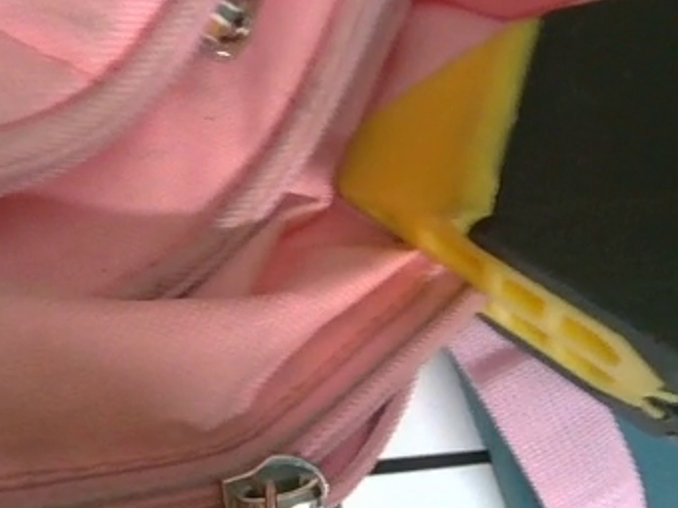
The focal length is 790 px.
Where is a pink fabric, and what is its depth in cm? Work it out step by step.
Location: (565, 439)
Endpoints: (526, 471), (617, 426)
Apparent size = √((617 − 526)² + (471 − 426)²) = 102 px
Real size ≈ 2.6 cm
Distance = focal length × real size / apparent size = 790 × 2.6 / 102 = 20.1 cm
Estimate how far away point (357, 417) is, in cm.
12.6
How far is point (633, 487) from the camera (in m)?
0.20
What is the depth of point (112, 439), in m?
0.11
